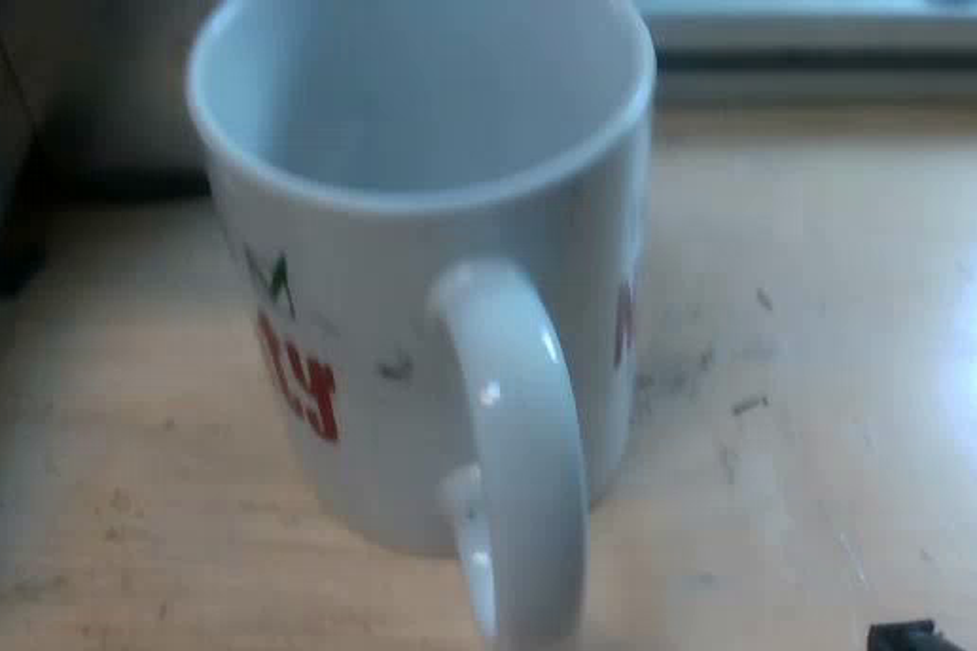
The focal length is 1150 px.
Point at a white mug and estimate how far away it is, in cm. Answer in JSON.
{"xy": [408, 265], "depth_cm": 18.9}
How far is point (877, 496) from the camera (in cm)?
26.7
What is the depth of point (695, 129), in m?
0.35
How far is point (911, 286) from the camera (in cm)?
30.9
